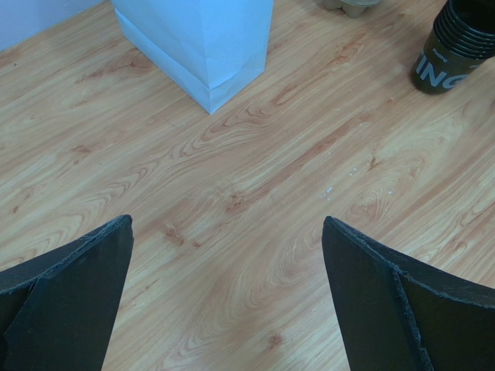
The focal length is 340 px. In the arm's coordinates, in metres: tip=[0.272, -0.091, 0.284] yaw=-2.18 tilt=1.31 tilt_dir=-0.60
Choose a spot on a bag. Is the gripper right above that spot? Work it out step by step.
Bag: at (199, 30)
Where the gripper would land: (235, 299)
Error right in the image ≈ -0.038 m
Error up in the image ≈ 0.252 m
Image right, in the arm's axes = (cos(yaw), sin(yaw)) = (cos(-2.18), sin(-2.18)) = (-0.572, -0.820)
Image up, in the arm's axes = (-sin(yaw), cos(yaw)) = (0.820, -0.572)
Move = error right * image right + error up * image up = -0.038 * (-0.572, -0.820) + 0.252 * (0.820, -0.572) = (0.228, -0.113) m
New position = tip + move = (0.272, -0.091) + (0.228, -0.113) = (0.500, -0.204) m
Length of the move = sqrt(0.228^2 + (-0.113)^2) = 0.254 m
Lined up (within 0.02 m)? 0.254 >= 0.02, so no
